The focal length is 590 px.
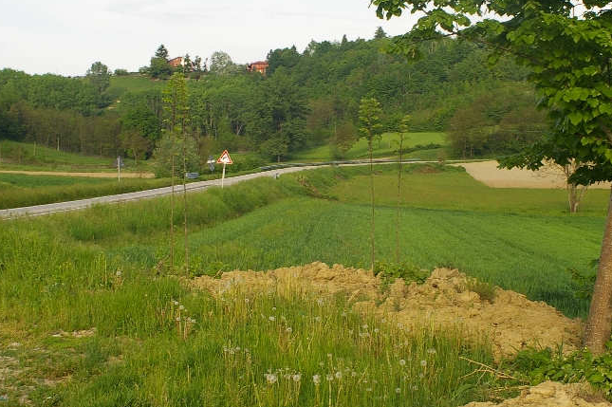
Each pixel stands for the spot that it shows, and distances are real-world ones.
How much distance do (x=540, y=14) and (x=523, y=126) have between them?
2859 cm

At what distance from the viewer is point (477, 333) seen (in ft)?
24.2

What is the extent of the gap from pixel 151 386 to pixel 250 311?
2896mm

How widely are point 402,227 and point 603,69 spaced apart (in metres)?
21.7

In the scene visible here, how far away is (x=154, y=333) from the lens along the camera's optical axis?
797 centimetres

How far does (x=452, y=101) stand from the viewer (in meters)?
50.7

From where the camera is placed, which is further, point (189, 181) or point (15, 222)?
point (189, 181)

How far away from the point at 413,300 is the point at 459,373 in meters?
3.09

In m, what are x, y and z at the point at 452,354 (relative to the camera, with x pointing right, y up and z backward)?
(1.62, -1.66, -6.61)

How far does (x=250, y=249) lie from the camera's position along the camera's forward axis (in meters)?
18.0

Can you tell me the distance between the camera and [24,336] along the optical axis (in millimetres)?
8102

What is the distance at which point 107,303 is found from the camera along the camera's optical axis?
886cm

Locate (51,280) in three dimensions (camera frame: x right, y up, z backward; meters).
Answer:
(-4.42, -1.33, -10.44)

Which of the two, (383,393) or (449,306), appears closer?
(383,393)

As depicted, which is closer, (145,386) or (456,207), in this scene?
(145,386)

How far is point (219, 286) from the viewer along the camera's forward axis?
10235 millimetres

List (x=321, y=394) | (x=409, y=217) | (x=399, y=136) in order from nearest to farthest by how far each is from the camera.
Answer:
(x=321, y=394) < (x=399, y=136) < (x=409, y=217)

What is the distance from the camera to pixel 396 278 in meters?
10.8

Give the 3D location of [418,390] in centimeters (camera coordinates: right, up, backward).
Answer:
(107, -176, -568)

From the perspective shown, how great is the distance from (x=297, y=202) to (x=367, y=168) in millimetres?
36565

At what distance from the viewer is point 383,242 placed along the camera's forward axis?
22136 mm

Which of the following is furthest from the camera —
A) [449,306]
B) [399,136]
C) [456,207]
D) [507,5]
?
[456,207]

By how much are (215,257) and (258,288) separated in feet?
19.1
